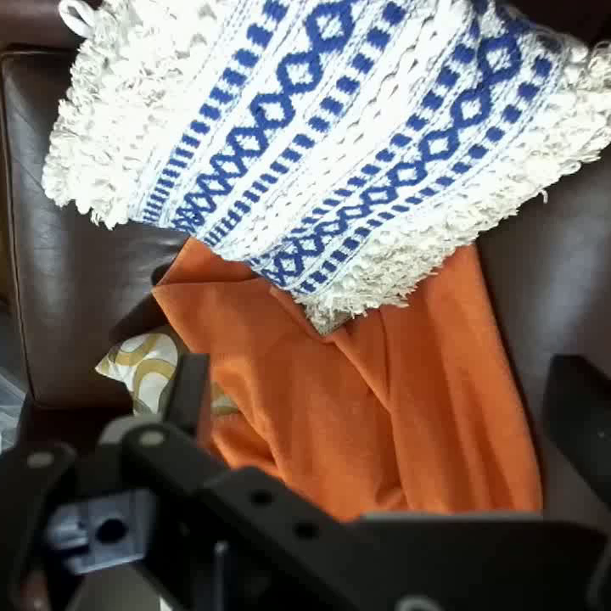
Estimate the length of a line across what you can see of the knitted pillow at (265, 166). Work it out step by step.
Actual span ≈ 55.3 cm
Edges: (45, 166), (579, 166)
Span in the image = 579 - 45 = 534 px
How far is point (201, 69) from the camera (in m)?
0.51
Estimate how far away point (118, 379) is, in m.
0.91
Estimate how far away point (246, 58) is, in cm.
49.8
